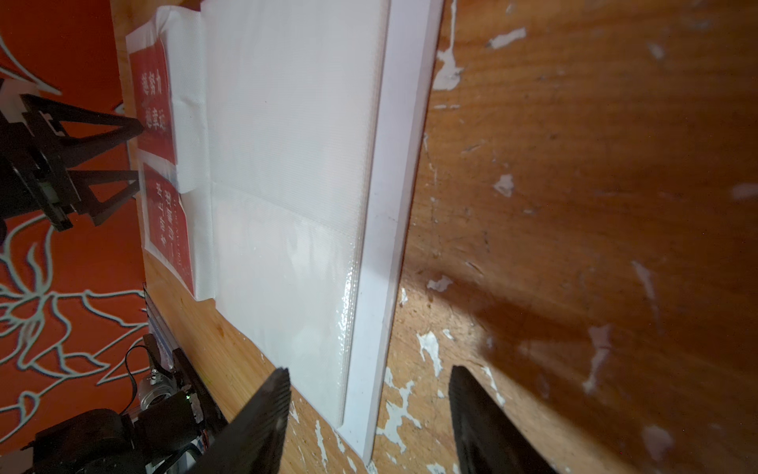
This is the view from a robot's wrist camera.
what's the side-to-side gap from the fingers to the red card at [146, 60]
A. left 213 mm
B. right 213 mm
A. left 213 mm
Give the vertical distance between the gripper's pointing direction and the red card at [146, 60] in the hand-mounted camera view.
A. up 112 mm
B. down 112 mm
A. up 112 mm
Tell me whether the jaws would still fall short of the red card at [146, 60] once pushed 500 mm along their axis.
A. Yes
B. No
B. No
